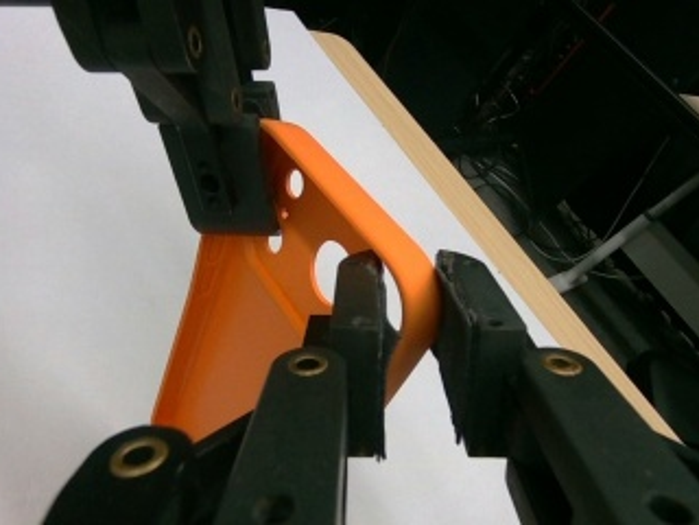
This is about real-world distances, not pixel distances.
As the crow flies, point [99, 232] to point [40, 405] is 10.5cm.
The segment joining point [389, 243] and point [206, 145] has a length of 5.3cm.
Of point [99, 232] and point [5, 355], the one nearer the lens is point [5, 355].
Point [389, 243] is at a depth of 9.1cm.
